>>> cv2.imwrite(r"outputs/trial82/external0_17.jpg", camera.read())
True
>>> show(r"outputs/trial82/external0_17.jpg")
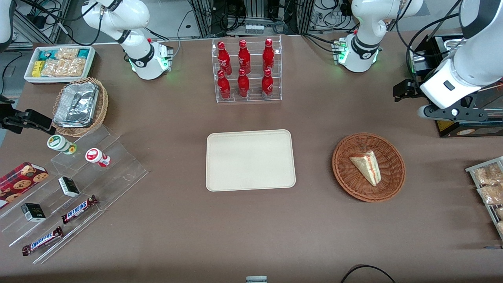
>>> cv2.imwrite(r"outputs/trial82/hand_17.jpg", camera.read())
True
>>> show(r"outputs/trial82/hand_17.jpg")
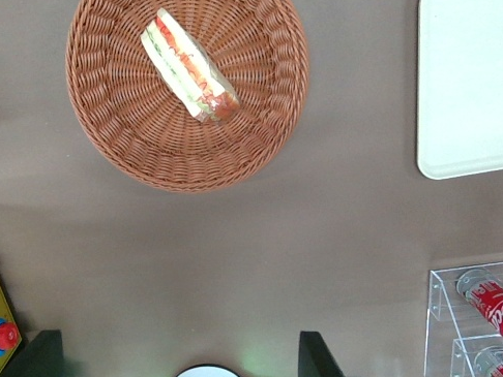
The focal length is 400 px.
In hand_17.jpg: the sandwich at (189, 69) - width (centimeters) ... 5.3
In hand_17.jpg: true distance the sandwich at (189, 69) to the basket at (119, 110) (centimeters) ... 14.8
